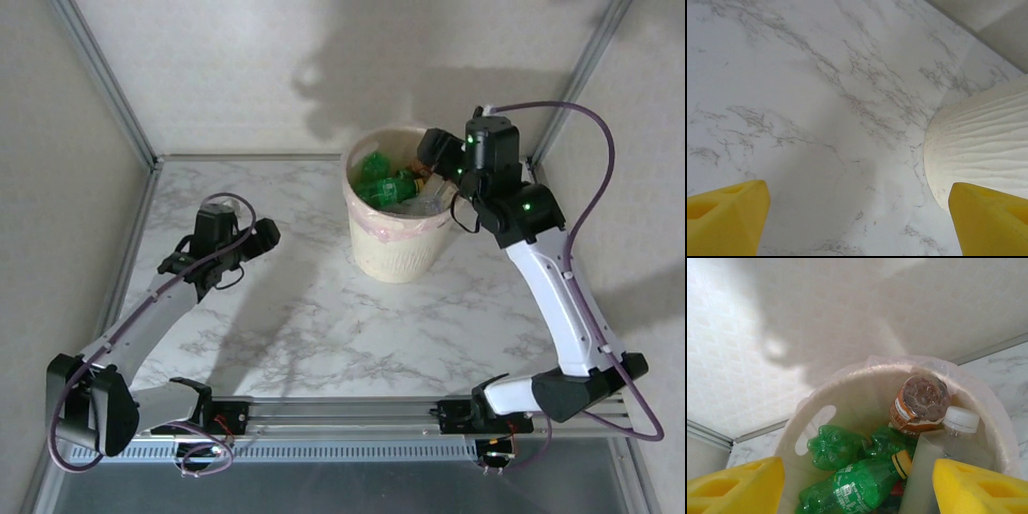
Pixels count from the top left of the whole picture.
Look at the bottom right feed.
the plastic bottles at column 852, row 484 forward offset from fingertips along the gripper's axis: 10.2 centimetres
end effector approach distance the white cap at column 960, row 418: 10.5 centimetres
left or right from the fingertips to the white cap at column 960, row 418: Right
